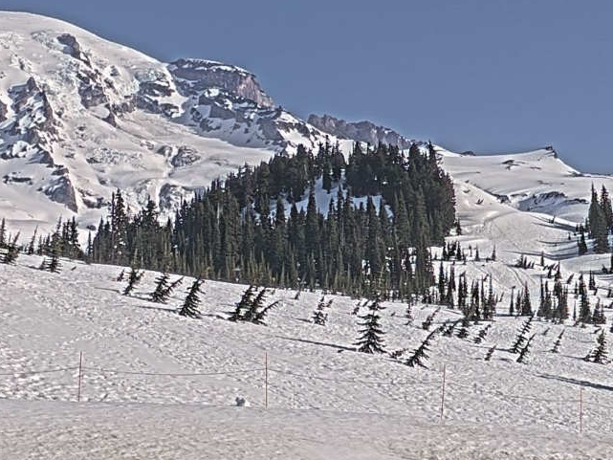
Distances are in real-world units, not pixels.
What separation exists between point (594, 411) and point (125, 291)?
2815 cm

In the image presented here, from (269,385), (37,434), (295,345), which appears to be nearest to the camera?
(37,434)

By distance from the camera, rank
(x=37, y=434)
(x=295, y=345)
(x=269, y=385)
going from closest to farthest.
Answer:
(x=37, y=434), (x=269, y=385), (x=295, y=345)

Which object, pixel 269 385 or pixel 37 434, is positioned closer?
pixel 37 434

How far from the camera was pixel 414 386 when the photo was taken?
35.4 m

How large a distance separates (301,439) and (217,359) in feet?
65.4

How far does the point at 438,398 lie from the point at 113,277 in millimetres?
34413

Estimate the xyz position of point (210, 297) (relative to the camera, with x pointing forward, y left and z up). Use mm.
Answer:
(61332, 5846, -4222)

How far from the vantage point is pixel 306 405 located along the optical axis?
29.8 m

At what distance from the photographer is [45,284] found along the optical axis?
51.4 meters

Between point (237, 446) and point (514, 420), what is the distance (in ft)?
64.4

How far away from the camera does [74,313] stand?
4253cm

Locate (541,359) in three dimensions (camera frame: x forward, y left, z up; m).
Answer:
(61.51, -14.62, -8.06)

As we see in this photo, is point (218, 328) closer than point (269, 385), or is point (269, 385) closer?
point (269, 385)

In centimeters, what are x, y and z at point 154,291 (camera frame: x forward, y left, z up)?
(5817, 882, -361)

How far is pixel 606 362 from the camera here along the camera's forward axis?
68.3 meters

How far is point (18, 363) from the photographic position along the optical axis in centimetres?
3019

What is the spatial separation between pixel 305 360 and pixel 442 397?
6.02 meters

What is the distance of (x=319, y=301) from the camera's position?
71421mm

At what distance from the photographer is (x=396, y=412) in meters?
30.7

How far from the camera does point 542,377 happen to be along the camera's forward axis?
47.4 m

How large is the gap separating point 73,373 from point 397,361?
16576 mm
